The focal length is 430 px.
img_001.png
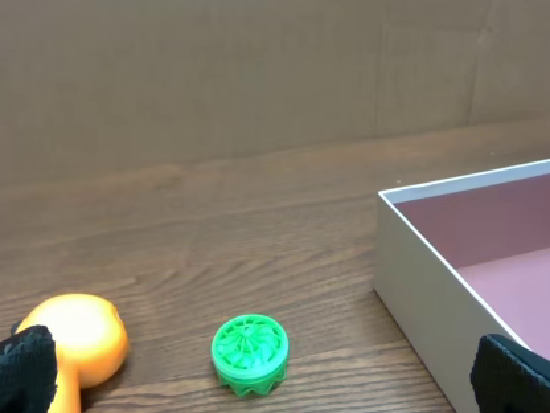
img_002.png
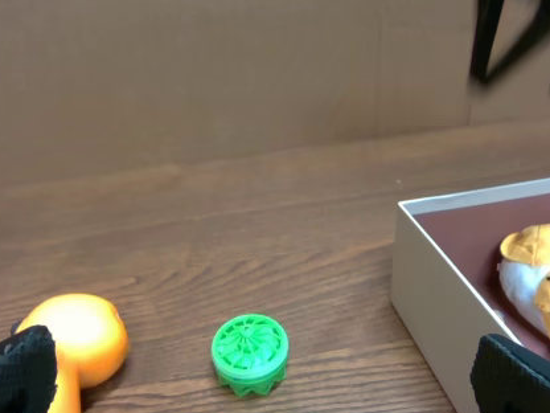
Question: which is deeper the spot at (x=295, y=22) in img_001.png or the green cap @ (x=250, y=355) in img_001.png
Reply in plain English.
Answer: Of the spot at (x=295, y=22) in img_001.png and the green cap @ (x=250, y=355) in img_001.png, the one sitting further away is the spot at (x=295, y=22) in img_001.png.

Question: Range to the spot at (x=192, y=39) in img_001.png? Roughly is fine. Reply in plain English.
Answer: The camera sees the spot at (x=192, y=39) in img_001.png at a depth of 516 mm.

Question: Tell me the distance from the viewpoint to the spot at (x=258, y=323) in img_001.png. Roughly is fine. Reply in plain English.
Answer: The camera sees the spot at (x=258, y=323) in img_001.png at a depth of 299 mm.

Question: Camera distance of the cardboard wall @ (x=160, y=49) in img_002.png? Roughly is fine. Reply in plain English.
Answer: The distance from the camera to the cardboard wall @ (x=160, y=49) in img_002.png is 528 mm.

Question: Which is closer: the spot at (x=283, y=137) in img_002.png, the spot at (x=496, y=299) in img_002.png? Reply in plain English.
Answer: Looking at the spot at (x=283, y=137) in img_002.png and the spot at (x=496, y=299) in img_002.png, what sits nearer the lens is the spot at (x=496, y=299) in img_002.png.

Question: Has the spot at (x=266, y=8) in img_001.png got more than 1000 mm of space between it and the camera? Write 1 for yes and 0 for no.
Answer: 0

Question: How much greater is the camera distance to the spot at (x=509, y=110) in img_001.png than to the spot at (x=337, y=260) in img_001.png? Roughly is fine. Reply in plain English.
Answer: The spot at (x=509, y=110) in img_001.png is more remote from the camera than the spot at (x=337, y=260) in img_001.png by 250 mm.

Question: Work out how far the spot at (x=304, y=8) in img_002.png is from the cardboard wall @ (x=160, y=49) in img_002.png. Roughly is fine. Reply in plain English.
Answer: The distance of the spot at (x=304, y=8) in img_002.png from the cardboard wall @ (x=160, y=49) in img_002.png is about 187 mm.

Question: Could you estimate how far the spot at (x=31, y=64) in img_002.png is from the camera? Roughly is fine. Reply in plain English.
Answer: From the lens, the spot at (x=31, y=64) in img_002.png is about 515 mm away.

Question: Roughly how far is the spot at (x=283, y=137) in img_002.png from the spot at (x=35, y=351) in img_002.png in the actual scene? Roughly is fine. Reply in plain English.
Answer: The 3D distance between the spot at (x=283, y=137) in img_002.png and the spot at (x=35, y=351) in img_002.png comes to 544 mm.

